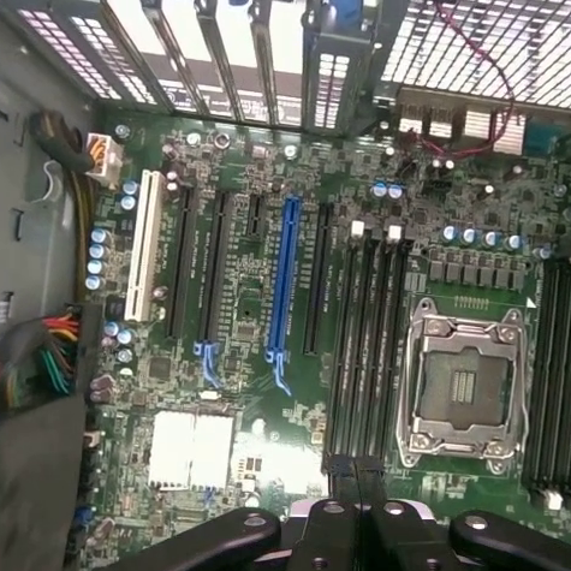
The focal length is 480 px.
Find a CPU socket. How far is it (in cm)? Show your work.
Pixel: (463, 384)
Endpoints: (459, 456), (470, 318)
Span in pixels = √((470 − 459)² + (456 − 318)²) = 138 px
Real span ≈ 8.4 cm
Distance from the camera = focal length × real span / span in pixels = 480 × 8.4 / 138 = 29.2 cm
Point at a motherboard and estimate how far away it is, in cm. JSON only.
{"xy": [393, 301], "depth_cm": 28.6}
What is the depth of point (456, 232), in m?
0.284
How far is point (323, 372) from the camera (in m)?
0.285
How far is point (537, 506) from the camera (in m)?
0.281
